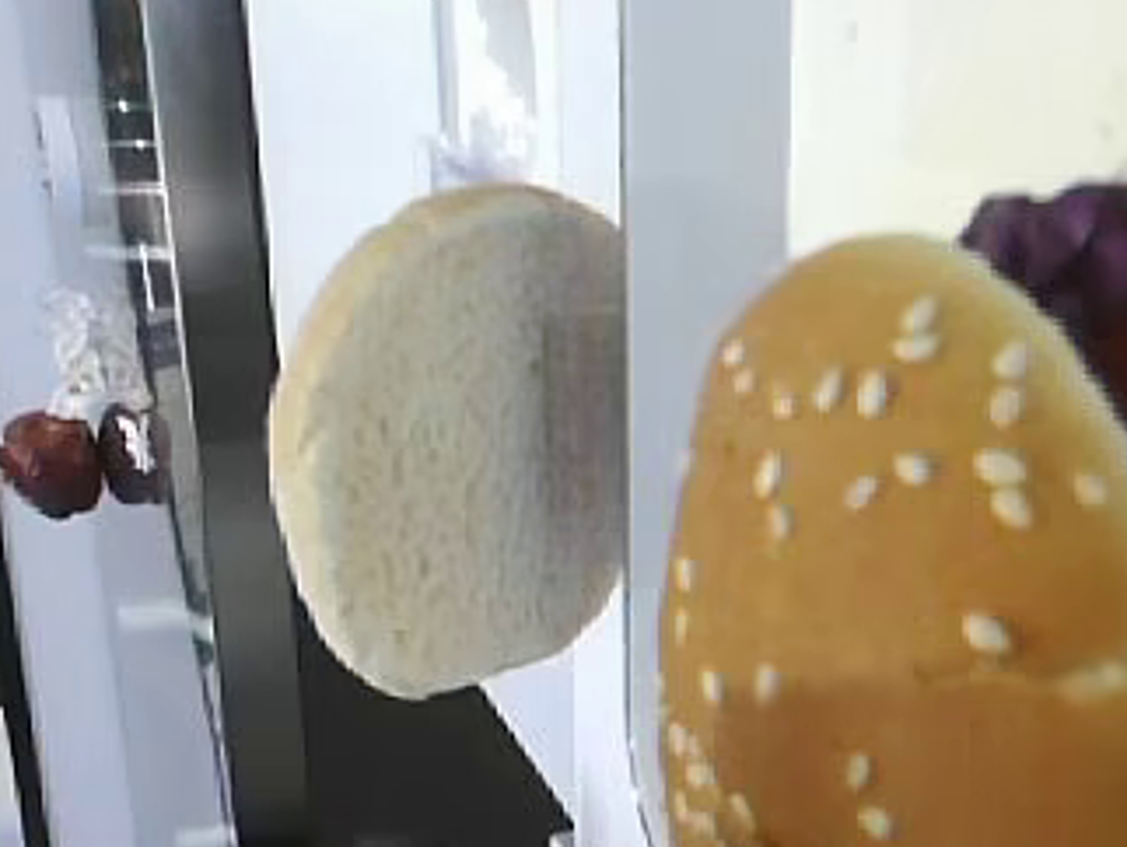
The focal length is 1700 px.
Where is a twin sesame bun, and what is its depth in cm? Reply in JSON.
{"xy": [446, 400], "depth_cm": 27.1}
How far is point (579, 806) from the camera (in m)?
0.432
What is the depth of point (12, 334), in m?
1.471
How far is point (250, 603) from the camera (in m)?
0.858
